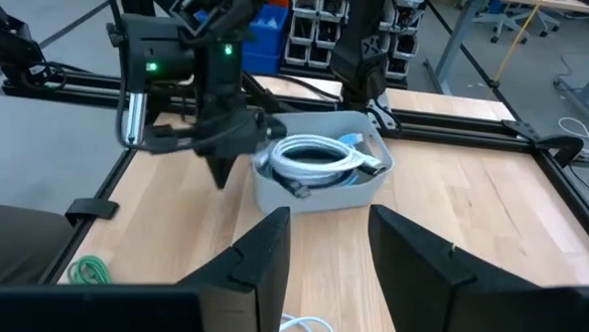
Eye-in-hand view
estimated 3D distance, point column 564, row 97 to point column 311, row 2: 217 cm
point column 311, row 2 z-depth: 199 cm
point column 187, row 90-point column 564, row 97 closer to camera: point column 187, row 90
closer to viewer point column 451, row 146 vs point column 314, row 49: point column 451, row 146
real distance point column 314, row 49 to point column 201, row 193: 188 cm
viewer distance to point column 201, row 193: 48 cm
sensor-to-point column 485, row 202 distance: 51 cm
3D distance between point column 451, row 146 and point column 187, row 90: 53 cm
